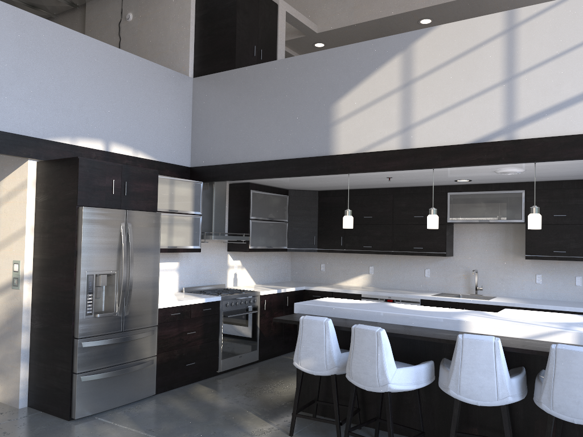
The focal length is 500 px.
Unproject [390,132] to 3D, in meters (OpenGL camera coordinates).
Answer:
(0.94, 0.89, -4.76)

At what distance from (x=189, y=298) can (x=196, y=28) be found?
11.0 ft

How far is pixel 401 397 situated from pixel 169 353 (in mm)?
2306

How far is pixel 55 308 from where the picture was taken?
170 inches

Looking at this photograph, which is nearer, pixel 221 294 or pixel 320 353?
pixel 320 353

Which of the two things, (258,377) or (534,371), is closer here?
(534,371)

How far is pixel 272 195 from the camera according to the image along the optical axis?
7.02 metres

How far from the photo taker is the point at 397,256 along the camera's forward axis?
7113 millimetres

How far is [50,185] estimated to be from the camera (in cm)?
442

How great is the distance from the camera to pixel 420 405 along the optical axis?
12.0 ft

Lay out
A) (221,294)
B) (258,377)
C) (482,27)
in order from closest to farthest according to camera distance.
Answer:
(482,27)
(258,377)
(221,294)

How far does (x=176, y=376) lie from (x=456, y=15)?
5.77 metres

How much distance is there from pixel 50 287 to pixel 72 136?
1.47 metres

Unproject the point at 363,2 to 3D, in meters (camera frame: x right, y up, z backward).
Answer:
(1.01, 3.14, -7.08)

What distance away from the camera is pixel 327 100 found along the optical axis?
5154 millimetres

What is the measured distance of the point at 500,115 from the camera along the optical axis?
4.24 meters

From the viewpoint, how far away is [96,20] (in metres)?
7.24

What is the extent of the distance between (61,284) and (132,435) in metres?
1.39

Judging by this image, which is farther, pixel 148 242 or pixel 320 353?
pixel 148 242

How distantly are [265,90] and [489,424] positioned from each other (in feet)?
12.8

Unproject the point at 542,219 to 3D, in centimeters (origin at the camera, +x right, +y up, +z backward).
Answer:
(290, 7, -584)

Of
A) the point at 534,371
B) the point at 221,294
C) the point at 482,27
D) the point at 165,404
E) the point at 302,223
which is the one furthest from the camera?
the point at 302,223

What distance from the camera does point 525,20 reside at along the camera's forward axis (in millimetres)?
4160
